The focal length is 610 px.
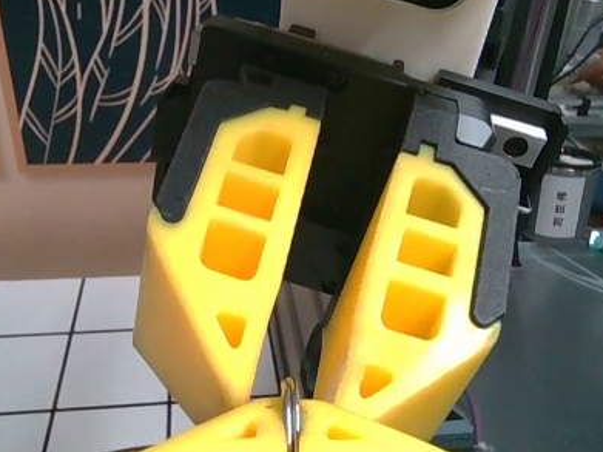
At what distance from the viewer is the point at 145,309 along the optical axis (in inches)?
4.44

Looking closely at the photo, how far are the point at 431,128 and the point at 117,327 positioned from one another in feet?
1.796

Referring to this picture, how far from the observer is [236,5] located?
62.3 cm

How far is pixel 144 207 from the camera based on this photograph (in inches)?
28.49

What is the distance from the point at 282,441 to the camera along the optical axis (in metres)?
0.077

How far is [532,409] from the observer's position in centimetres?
56.0

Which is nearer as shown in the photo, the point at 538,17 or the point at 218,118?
the point at 218,118

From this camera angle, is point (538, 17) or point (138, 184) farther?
point (138, 184)

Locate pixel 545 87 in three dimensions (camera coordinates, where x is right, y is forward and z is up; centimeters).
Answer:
(26.3, 66.5, 15.0)

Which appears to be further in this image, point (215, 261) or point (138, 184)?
point (138, 184)

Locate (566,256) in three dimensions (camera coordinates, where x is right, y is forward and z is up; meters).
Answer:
(0.330, 0.772, -0.038)

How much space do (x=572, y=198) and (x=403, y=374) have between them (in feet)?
2.408

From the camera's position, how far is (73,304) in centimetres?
64.6

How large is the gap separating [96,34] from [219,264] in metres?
0.576

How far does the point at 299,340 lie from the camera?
614mm

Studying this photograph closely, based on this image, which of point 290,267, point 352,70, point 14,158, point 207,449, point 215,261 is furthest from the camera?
point 14,158

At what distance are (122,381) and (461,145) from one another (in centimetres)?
49.6

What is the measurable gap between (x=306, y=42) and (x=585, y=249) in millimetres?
743

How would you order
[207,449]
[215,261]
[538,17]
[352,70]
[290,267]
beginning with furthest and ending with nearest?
1. [538,17]
2. [290,267]
3. [352,70]
4. [215,261]
5. [207,449]

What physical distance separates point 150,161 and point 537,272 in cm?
47.9

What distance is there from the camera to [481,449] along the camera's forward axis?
0.515 m

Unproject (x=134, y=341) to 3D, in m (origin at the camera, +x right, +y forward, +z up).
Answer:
(-0.033, 0.120, -0.023)

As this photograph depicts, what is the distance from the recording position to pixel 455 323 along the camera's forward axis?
108 mm
